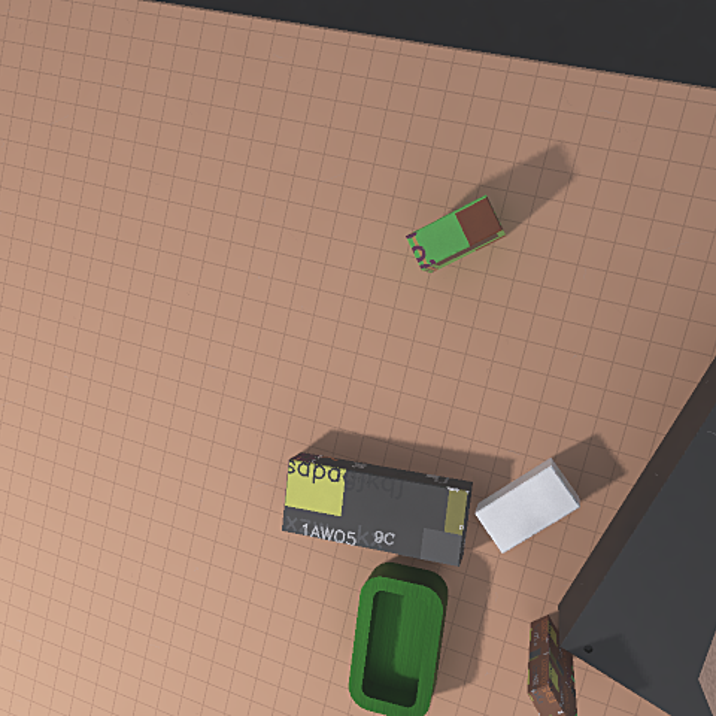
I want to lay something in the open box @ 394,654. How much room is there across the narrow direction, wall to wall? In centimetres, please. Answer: About 4 cm
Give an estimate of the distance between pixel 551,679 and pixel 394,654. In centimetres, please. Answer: About 13 cm
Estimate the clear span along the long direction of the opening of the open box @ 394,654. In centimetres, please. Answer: About 7 cm
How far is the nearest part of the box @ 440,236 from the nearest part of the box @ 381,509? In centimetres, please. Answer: About 13 cm
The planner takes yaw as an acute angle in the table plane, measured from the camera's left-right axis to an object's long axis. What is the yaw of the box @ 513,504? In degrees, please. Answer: About 36°
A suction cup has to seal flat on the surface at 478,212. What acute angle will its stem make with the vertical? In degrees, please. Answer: About 0°
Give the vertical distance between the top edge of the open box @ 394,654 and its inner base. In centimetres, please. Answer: About 2 cm
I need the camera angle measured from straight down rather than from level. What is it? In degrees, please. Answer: About 15°
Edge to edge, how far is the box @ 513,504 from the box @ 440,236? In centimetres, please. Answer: About 14 cm
